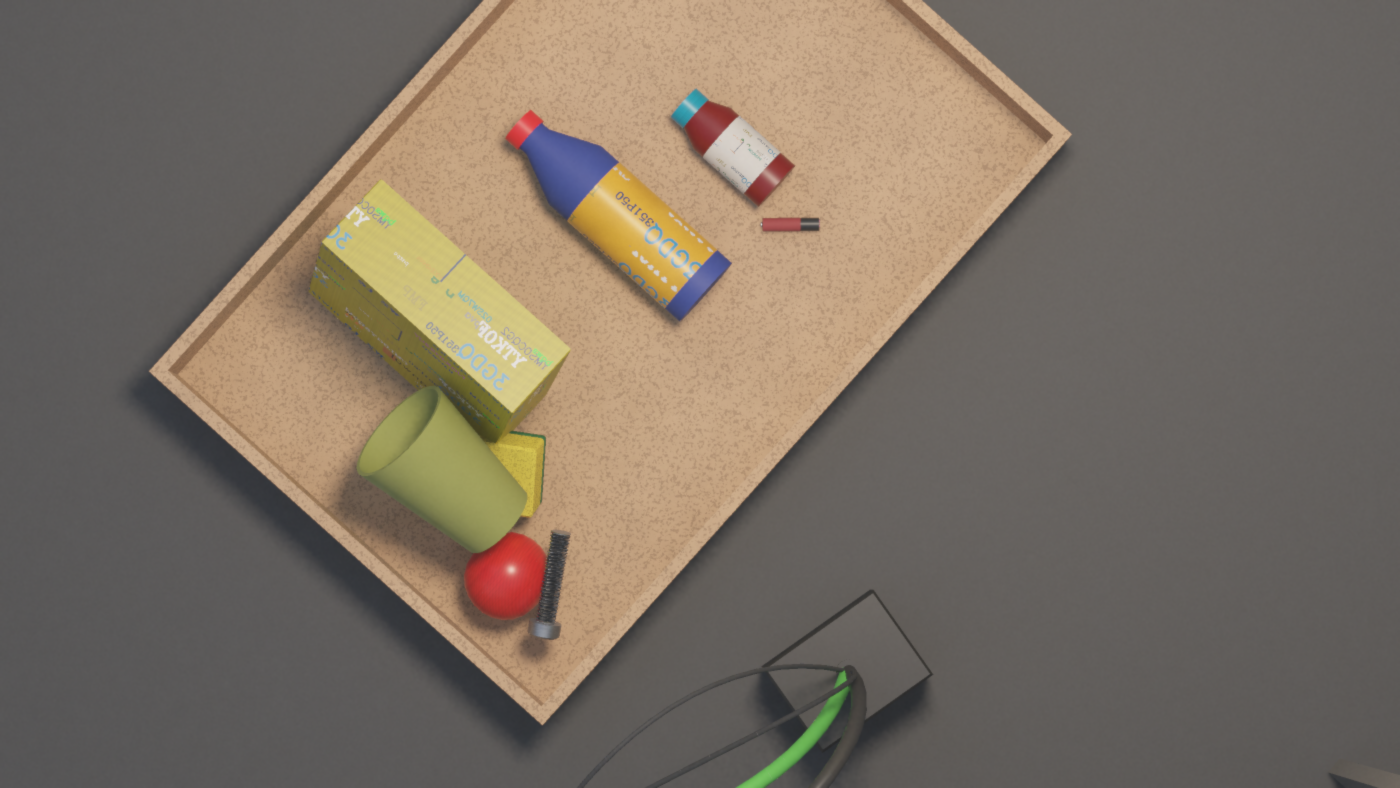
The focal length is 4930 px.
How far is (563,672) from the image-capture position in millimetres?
3794

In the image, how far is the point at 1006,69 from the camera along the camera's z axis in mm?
3814

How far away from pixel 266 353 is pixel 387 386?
0.318ft

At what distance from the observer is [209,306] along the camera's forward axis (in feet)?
12.249

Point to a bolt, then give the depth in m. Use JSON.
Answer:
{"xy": [551, 588], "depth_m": 3.737}

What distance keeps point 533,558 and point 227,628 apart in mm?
251

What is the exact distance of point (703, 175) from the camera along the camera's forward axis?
3.809 m

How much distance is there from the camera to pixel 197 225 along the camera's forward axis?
381.1 cm

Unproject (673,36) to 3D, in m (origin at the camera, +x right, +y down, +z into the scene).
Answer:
(-0.020, -0.276, 3.813)

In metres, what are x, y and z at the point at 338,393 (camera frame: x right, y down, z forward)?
(-0.279, 0.000, 3.803)

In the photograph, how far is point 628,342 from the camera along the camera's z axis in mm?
3804

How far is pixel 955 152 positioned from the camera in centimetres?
380.9

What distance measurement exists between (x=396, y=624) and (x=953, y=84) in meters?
0.599

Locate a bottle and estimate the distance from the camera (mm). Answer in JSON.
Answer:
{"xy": [621, 216], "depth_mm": 3747}

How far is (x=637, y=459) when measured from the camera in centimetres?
380.0

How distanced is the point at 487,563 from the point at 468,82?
0.377 metres
